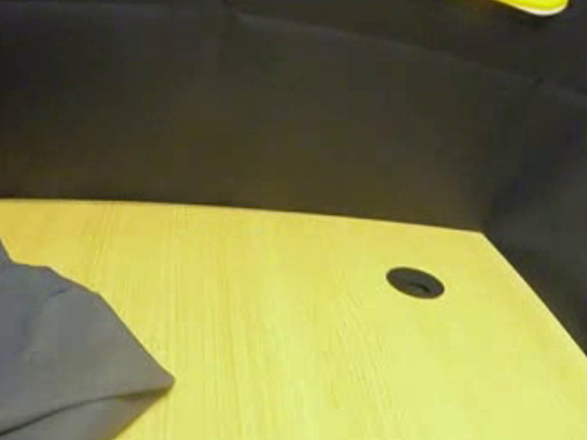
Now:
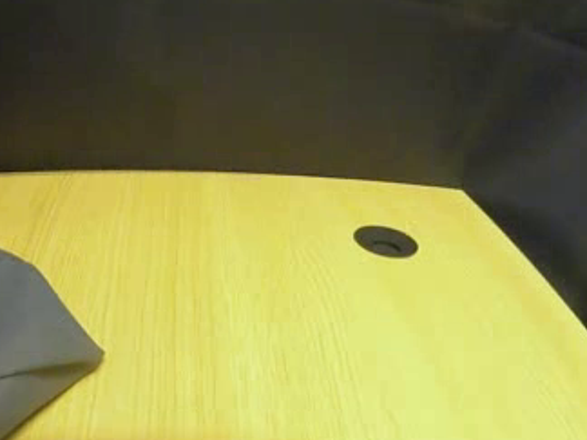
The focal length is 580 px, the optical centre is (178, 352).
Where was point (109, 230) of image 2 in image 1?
[162, 262]
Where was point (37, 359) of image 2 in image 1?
[117, 384]
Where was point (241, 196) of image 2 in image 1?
[282, 233]
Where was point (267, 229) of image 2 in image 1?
[307, 266]
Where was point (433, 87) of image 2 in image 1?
[464, 137]
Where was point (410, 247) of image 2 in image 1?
[437, 288]
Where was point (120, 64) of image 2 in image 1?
[177, 103]
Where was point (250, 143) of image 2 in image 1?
[291, 183]
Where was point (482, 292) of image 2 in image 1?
[502, 332]
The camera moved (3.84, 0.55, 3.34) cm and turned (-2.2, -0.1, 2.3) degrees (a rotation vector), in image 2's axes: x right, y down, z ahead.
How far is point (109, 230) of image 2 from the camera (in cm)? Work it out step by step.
Match in image 1: (162, 262)
Lens distortion: too large to triangulate
Depth ≈ 45.7 cm
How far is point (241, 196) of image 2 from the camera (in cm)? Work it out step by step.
Match in image 1: (282, 233)
Lens distortion: too large to triangulate
Depth ≈ 51.3 cm
